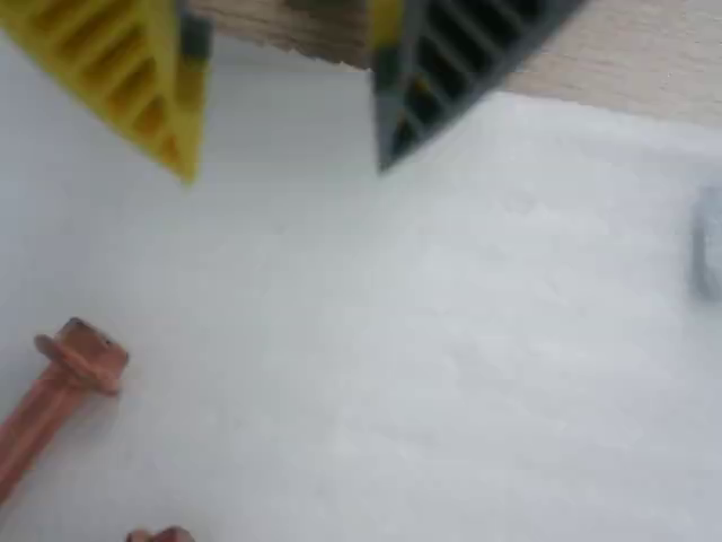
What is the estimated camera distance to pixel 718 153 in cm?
19.3

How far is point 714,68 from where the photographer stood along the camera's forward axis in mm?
194

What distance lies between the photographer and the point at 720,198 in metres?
0.192
